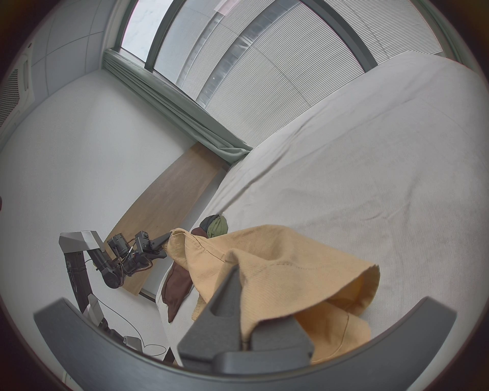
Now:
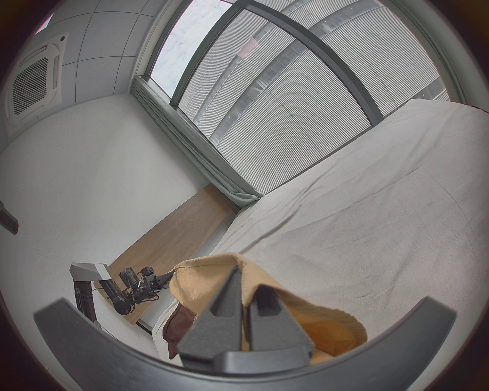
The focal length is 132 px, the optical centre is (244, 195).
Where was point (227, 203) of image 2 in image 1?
[217, 159]
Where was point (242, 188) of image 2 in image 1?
[231, 143]
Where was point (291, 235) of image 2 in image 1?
[282, 172]
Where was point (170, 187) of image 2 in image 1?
[155, 151]
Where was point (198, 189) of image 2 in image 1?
[185, 149]
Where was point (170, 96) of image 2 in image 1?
[143, 60]
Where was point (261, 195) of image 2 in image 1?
[251, 148]
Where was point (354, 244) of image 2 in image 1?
[352, 166]
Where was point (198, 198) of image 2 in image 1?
[185, 158]
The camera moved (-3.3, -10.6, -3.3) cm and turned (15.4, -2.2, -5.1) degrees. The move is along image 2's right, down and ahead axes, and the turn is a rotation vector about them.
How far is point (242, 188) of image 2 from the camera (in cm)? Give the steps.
Match in image 1: (231, 143)
Lens distortion: small
Corrected for the turn = (231, 143) rotated by (-15.4, 2.2, 5.1) degrees = (240, 180)
Shift in y = 180 - 188 = -8 px, too small to triangulate
Depth ≈ 139.1 cm
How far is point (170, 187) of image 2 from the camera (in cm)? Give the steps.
Match in image 1: (155, 151)
Lens distortion: too large to triangulate
Depth ≈ 122.6 cm
